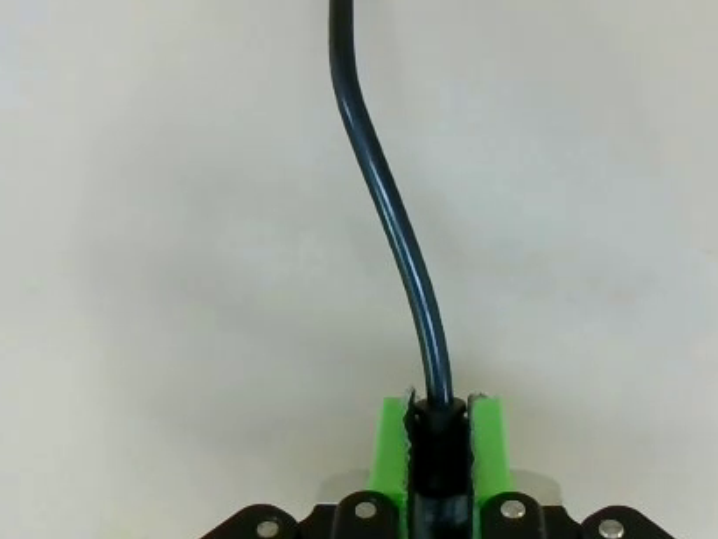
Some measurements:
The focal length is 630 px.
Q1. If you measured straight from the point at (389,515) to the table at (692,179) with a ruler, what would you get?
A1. Approximately 18.0 centimetres

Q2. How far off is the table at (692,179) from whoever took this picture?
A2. Approximately 21.3 centimetres

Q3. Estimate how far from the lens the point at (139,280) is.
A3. Approximately 23.6 centimetres

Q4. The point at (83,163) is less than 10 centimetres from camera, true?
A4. No

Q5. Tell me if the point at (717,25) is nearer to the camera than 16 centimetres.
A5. No

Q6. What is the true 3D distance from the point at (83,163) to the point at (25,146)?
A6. Approximately 3.2 centimetres

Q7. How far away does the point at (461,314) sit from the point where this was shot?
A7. Approximately 22.4 centimetres

